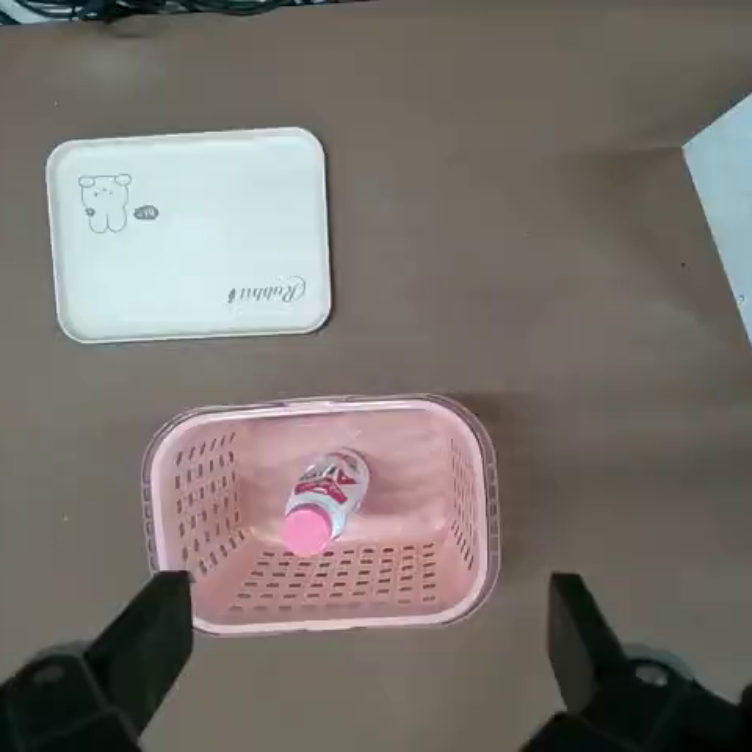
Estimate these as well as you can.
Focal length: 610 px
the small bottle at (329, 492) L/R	left
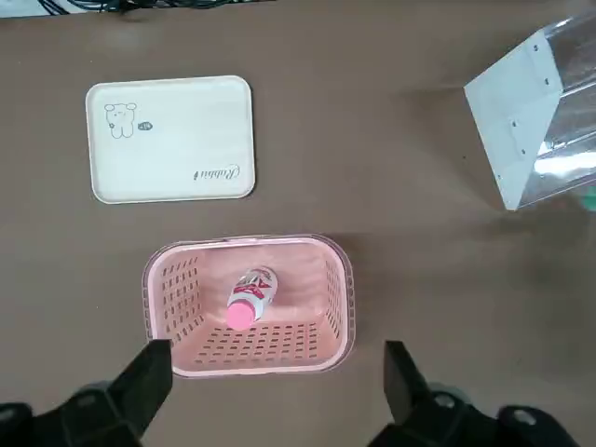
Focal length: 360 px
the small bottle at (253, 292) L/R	left
